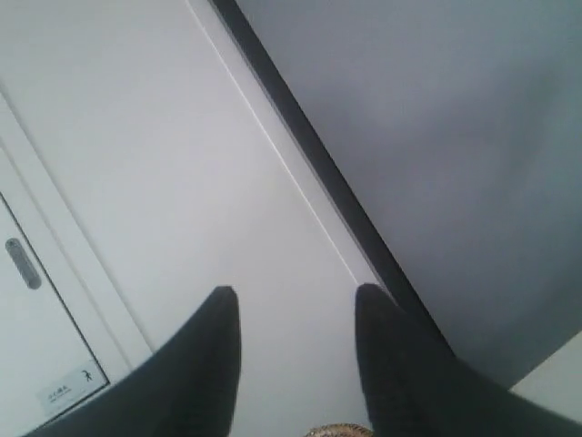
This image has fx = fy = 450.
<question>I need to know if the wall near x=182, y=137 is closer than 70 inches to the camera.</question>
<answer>Yep</answer>
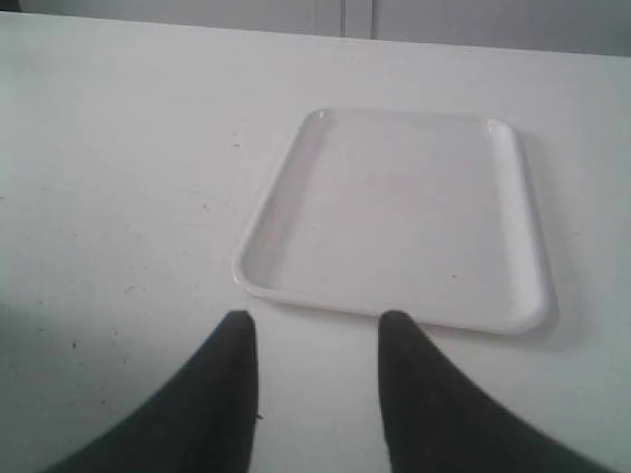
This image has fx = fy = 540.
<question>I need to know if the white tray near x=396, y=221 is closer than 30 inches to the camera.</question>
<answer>Yep</answer>
